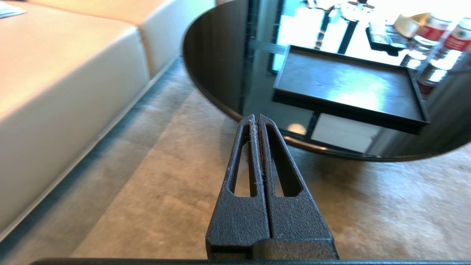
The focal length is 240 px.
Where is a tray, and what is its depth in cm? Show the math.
Pixel: (358, 89)
Edges: (279, 70), (423, 103)
Apparent size = √((423 − 279)² + (103 − 70)²) = 148 px
Physical size ≈ 35.3 cm
Distance = focal length × physical size / apparent size = 240 × 35.3 / 148 = 57.2 cm
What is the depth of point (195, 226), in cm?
79.8
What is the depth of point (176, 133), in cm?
108.0
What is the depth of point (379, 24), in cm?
87.6
